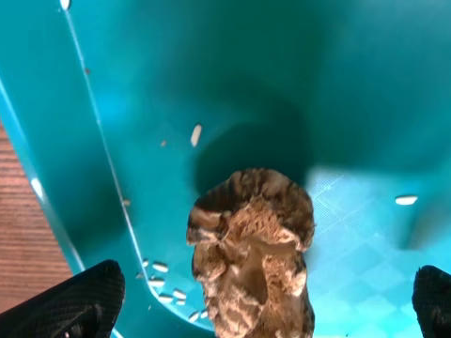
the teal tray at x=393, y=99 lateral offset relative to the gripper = Right: 3.4 cm.
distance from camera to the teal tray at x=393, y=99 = 8.1 cm.
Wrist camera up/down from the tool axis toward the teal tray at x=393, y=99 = Up.
